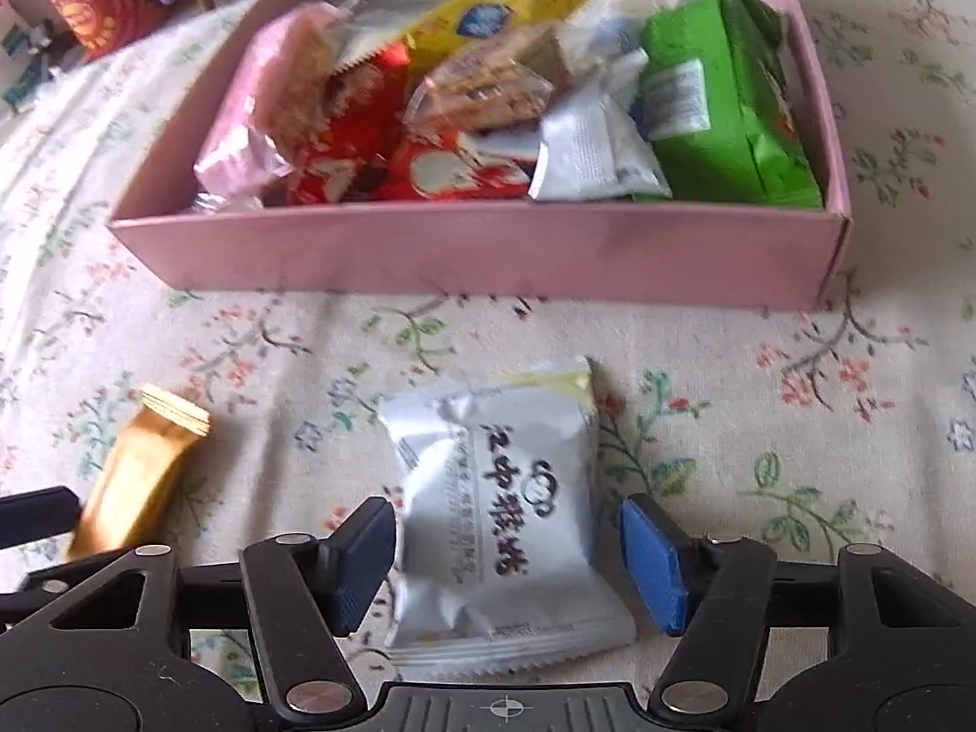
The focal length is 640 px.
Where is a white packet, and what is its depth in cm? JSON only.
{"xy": [496, 589], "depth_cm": 12.9}
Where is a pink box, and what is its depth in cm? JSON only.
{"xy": [681, 253], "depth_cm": 17.1}
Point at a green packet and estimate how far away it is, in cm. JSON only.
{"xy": [714, 113], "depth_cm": 16.8}
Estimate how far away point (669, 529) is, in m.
0.11
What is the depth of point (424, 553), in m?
0.13
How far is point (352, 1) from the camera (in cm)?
31.0
